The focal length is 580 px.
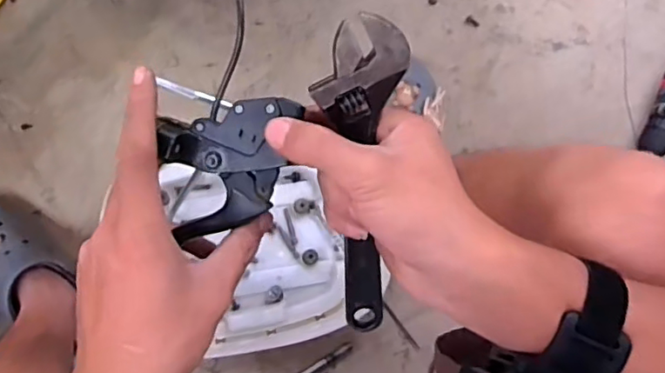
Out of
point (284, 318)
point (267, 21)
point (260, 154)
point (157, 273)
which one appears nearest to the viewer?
point (157, 273)

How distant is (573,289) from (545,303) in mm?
16

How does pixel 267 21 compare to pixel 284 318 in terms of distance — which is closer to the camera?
pixel 284 318

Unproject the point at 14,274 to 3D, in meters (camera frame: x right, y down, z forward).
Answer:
(-0.361, 0.099, 0.631)

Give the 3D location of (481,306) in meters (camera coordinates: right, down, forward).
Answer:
(0.073, 0.060, 0.304)

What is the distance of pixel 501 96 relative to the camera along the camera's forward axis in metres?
0.836

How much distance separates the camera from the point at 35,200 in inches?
28.34

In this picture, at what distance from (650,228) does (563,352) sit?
9.9 cm

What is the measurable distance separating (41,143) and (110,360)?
1.890ft

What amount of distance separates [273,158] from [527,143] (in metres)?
0.598

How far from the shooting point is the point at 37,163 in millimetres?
737

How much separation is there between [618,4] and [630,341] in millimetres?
722

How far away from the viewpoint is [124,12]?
802mm

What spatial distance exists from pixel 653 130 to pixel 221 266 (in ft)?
2.357

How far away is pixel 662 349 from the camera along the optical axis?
29.7 cm

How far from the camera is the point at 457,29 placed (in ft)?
2.767

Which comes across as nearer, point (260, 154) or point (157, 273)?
point (157, 273)

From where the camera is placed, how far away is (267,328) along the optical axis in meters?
0.714

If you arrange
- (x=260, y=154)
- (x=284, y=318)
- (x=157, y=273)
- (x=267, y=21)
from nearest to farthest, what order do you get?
1. (x=157, y=273)
2. (x=260, y=154)
3. (x=284, y=318)
4. (x=267, y=21)

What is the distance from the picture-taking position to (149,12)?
0.806m

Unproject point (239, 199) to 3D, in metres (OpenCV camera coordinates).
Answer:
(-0.053, 0.007, 0.321)

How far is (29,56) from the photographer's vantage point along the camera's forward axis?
0.771 m
